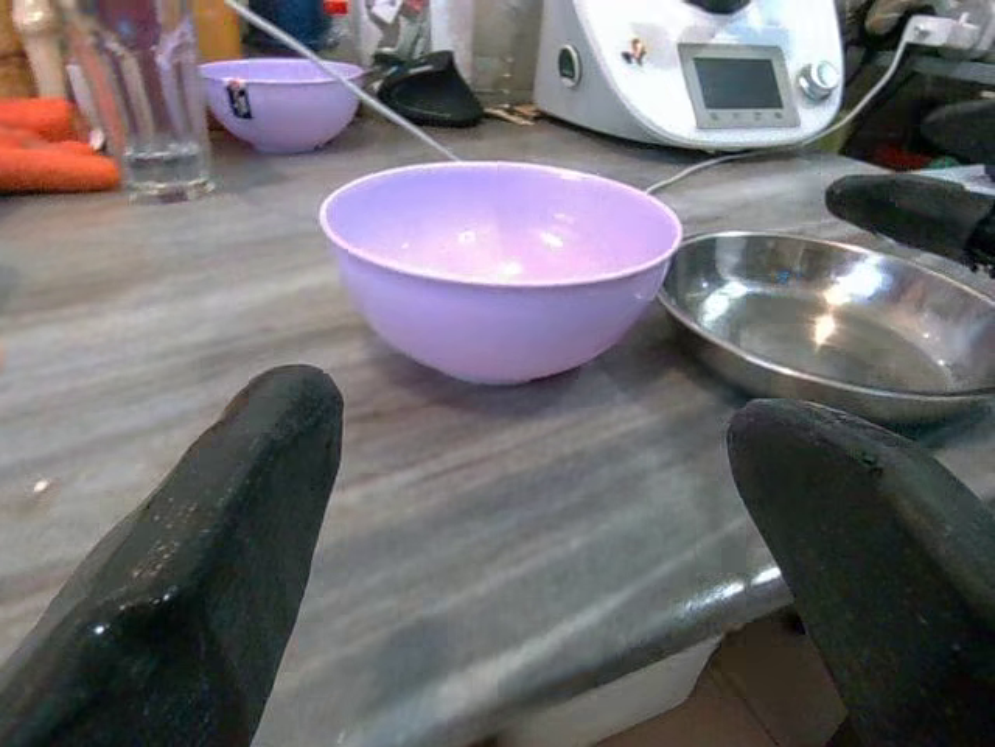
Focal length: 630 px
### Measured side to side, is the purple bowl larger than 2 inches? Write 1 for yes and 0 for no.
1

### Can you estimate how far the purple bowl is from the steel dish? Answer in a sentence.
My estimate is 6.5 inches.

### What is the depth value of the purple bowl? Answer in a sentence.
The camera is 12.1 inches from the purple bowl.

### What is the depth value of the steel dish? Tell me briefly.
About 11.8 inches.

